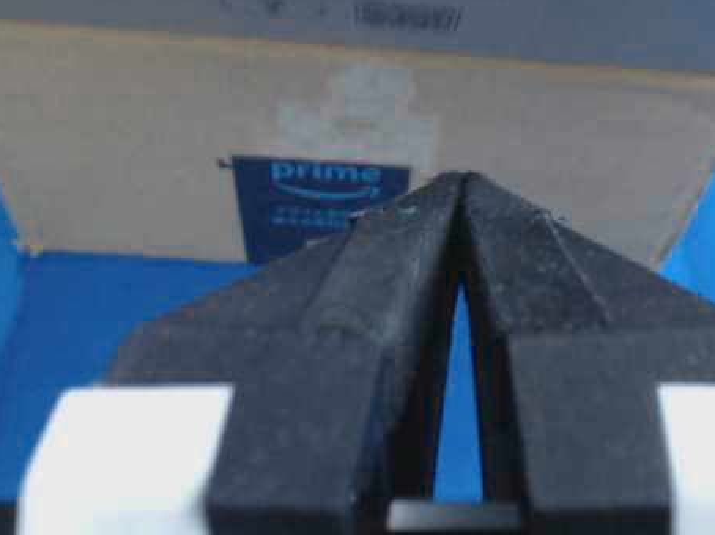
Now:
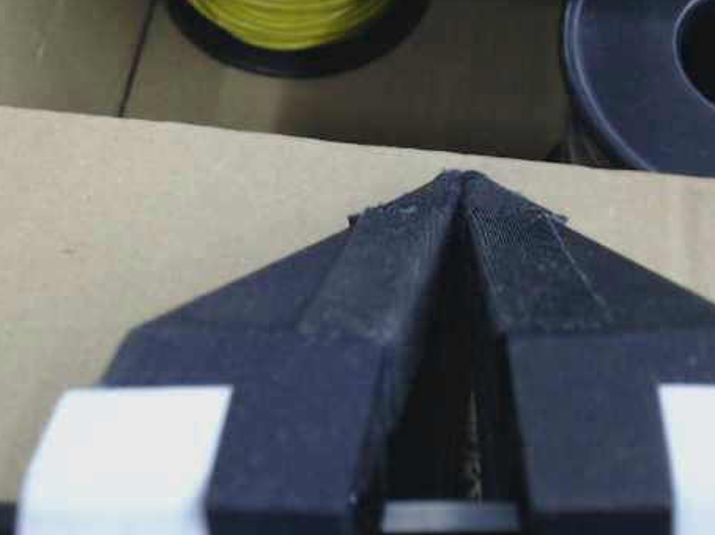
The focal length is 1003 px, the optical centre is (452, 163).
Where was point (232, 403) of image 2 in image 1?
on the gripper
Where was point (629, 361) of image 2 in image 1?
on the gripper
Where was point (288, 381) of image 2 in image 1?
on the gripper
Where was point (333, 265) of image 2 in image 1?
on the gripper
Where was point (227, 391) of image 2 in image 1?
on the gripper
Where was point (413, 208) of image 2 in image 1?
on the gripper
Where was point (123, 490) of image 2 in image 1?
on the gripper
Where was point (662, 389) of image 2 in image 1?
on the gripper
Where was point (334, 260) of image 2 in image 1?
on the gripper
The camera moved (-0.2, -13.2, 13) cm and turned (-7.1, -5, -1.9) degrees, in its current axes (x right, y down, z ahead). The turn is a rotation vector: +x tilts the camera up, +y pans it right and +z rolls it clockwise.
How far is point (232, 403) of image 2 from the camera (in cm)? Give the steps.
In image 1: it moves with the camera, so can't triangulate
Depth ≈ 6.9 cm
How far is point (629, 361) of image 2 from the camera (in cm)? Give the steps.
In image 1: it moves with the camera, so can't triangulate
Depth ≈ 7.3 cm
